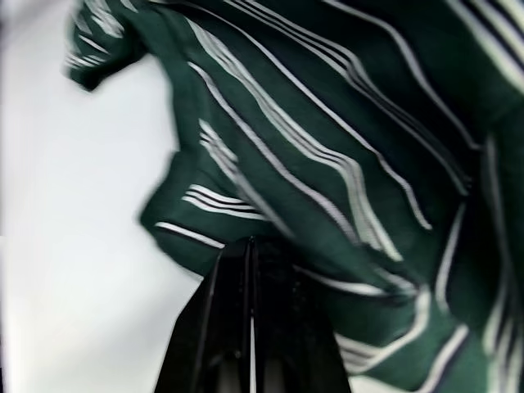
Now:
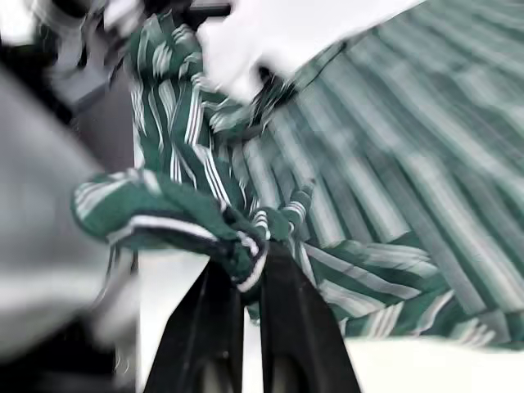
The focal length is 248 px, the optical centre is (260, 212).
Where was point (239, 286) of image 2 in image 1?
moved
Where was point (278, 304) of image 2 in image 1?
on the gripper
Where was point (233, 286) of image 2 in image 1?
on the gripper
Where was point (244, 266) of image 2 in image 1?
moved
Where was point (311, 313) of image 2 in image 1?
on the gripper
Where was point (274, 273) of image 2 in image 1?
on the gripper
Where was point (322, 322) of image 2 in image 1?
on the gripper
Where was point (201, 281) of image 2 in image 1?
on the gripper
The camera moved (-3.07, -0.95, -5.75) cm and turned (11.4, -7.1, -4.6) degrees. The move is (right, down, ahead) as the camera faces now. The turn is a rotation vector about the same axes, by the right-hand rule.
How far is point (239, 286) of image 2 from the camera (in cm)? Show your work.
In image 1: it moved, so can't triangulate
Depth by eye ~ 6.7 cm
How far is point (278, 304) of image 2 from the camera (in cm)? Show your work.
In image 1: it moves with the camera, so can't triangulate
Depth by eye ~ 6.1 cm
